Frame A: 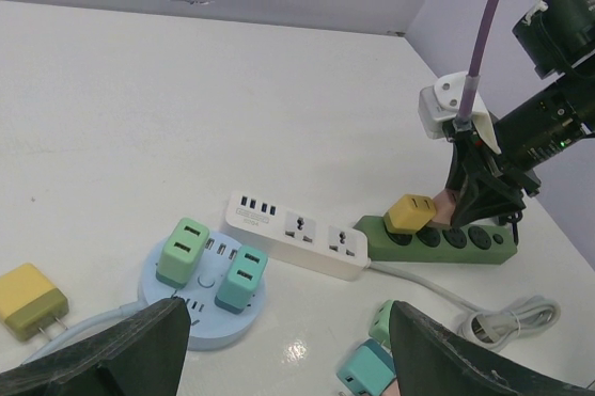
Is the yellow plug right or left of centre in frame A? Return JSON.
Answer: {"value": "right"}
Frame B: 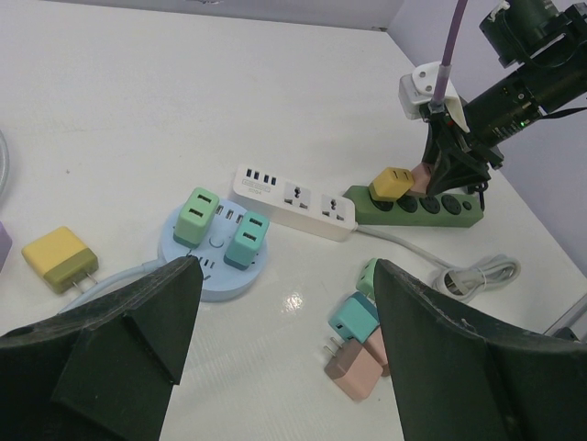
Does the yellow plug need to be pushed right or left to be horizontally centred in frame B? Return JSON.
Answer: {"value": "left"}
